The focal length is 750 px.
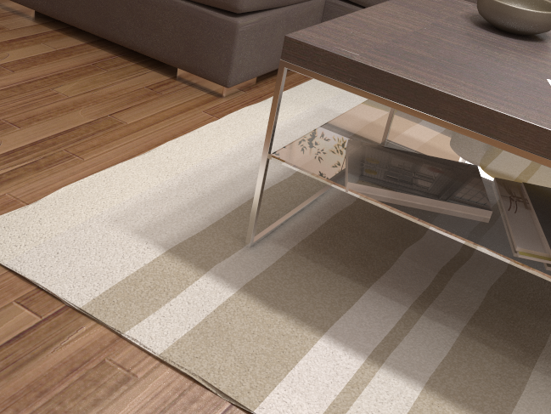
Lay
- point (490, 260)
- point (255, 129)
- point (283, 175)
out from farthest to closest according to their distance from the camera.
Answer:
point (255, 129) > point (283, 175) > point (490, 260)

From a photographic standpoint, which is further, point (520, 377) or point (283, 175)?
point (283, 175)

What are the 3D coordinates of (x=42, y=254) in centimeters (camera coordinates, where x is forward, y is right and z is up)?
(172, -53, -11)

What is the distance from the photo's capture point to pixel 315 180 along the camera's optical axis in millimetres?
2288

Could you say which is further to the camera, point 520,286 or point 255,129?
point 255,129

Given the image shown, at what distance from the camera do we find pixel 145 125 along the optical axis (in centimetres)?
243

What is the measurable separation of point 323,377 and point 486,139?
1.89ft

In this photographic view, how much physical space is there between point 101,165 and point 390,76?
3.15 ft

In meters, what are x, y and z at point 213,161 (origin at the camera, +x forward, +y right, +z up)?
(2.27, -0.19, 0.14)

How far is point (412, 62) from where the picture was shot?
1.63 m

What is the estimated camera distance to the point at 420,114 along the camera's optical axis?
1538 mm

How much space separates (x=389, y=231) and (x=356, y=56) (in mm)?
654

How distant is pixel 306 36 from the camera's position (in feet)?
5.44

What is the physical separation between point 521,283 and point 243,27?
4.20ft

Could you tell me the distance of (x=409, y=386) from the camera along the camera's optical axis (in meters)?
1.56

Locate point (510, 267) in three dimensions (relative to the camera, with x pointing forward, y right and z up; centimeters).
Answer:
(205, 64, -16)

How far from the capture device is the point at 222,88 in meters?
2.74

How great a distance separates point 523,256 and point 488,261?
1.62 ft

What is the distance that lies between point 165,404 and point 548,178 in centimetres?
115

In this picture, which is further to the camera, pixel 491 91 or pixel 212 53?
pixel 212 53

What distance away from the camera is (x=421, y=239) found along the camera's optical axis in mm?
2105

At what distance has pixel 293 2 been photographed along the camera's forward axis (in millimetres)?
2861

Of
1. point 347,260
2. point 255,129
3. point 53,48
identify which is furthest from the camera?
point 53,48
